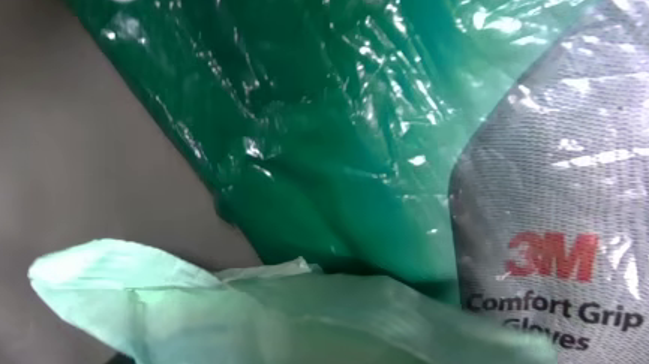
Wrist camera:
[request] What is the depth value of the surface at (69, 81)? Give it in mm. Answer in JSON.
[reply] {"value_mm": 86}
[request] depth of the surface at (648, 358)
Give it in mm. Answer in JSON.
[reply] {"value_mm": 96}
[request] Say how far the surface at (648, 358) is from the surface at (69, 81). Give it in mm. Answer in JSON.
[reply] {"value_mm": 119}
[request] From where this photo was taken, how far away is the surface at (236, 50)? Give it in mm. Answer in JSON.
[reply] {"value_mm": 83}
